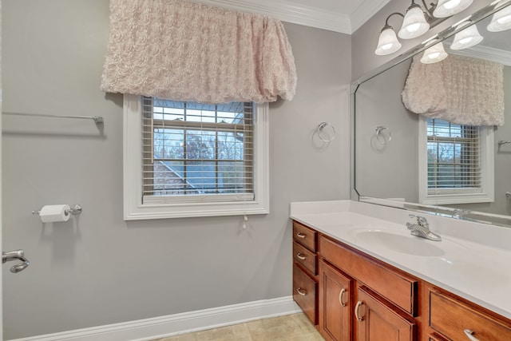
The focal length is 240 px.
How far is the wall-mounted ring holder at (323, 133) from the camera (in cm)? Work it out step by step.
Opposite edges: (325, 121), (325, 142)
True size ≈ 17.4 cm
Size in the image = 142 - 121 = 21 px
Distance = focal length * true size / size in the image = 240 * 17.4 / 21 = 198.9 cm
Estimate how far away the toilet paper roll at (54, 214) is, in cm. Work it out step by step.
Opposite edges: (38, 215), (70, 213)
True size ≈ 18.6 cm
Size in the image = sqrt((70 - 38)^2 + (215 - 213)^2) = 32 px
Distance = focal length * true size / size in the image = 240 * 18.6 / 32 = 139.5 cm
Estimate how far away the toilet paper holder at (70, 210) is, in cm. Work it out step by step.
Opposite edges: (32, 211), (82, 210)
True size ≈ 31.5 cm
Size in the image = sqrt((82 - 32)^2 + (211 - 210)^2) = 50 px
Distance = focal length * true size / size in the image = 240 * 31.5 / 50 = 151.2 cm
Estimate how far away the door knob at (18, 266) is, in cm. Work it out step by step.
Opposite edges: (1, 261), (29, 262)
True size ≈ 8.5 cm
Size in the image = sqrt((29 - 1)^2 + (262 - 261)^2) = 28 px
Distance = focal length * true size / size in the image = 240 * 8.5 / 28 = 72.9 cm
